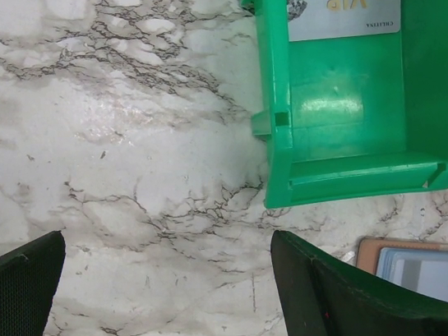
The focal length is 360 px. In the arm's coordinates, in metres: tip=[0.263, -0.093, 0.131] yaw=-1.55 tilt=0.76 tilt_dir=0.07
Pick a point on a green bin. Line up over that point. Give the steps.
Green bin: at (358, 124)
Where the gripper would land: (180, 200)
Error right in the picture: about 0.127 m
Error up in the picture: about 0.057 m
Picture right, in the arm's axes = (cos(yaw), sin(yaw)) = (cos(-1.55), sin(-1.55)) = (0.021, -1.000)
Picture up, in the arm's axes = (-sin(yaw), cos(yaw)) = (1.000, 0.021)
Move = error right * picture right + error up * picture up = 0.127 * (0.021, -1.000) + 0.057 * (1.000, 0.021) = (0.060, -0.126) m
Goal = tip + move = (0.263, -0.093) + (0.060, -0.126) = (0.323, -0.219) m
Distance to move = sqrt(0.060^2 + (-0.126)^2) = 0.140 m
Lined up before the move (within 0.02 m)? 0.140 >= 0.02, so no
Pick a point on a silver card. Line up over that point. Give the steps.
Silver card: at (344, 10)
Where the gripper would land: (180, 200)
Error right in the picture: about 0.114 m
Error up in the picture: about 0.135 m
Picture right, in the arm's axes = (cos(yaw), sin(yaw)) = (cos(-1.55), sin(-1.55)) = (0.021, -1.000)
Picture up, in the arm's axes = (-sin(yaw), cos(yaw)) = (1.000, 0.021)
Move = error right * picture right + error up * picture up = 0.114 * (0.021, -1.000) + 0.135 * (1.000, 0.021) = (0.137, -0.111) m
Goal = tip + move = (0.263, -0.093) + (0.137, -0.111) = (0.400, -0.204) m
Distance to move = sqrt(0.137^2 + (-0.111)^2) = 0.176 m
Lined up before the move (within 0.02 m)? 0.176 >= 0.02, so no
